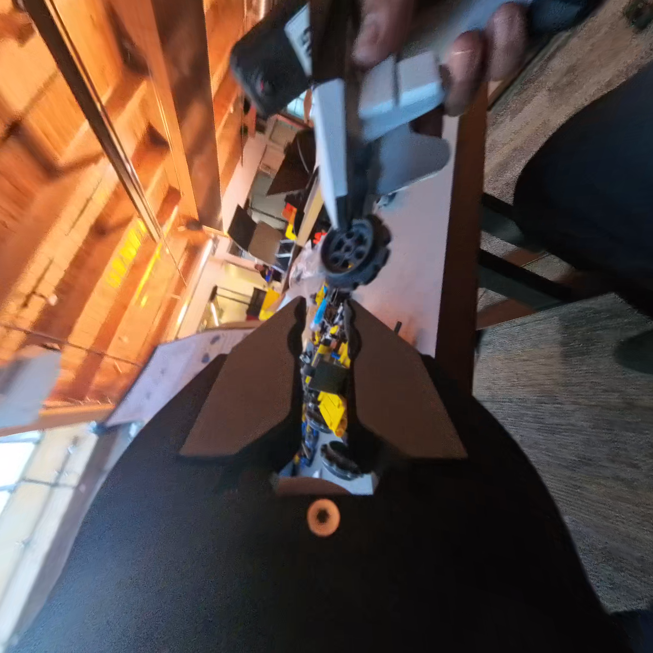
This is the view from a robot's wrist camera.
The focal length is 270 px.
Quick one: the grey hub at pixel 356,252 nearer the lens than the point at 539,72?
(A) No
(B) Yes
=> B
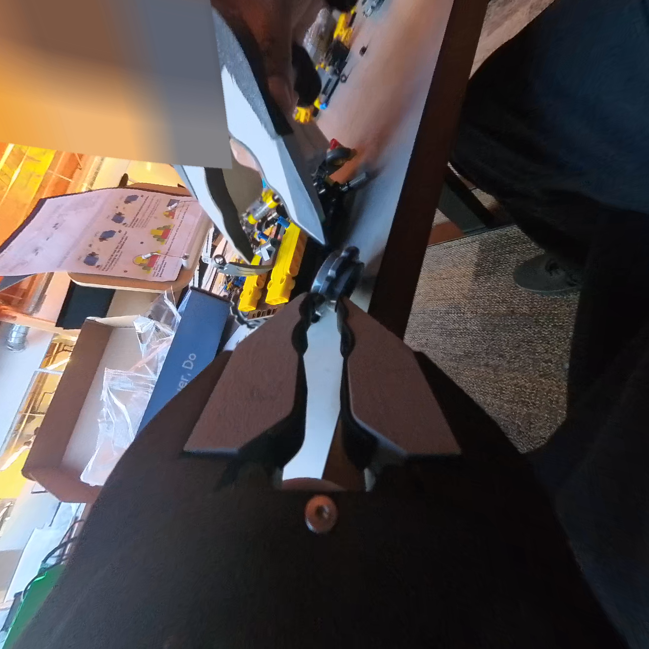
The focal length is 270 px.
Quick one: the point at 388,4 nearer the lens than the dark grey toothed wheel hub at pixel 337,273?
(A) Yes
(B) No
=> B
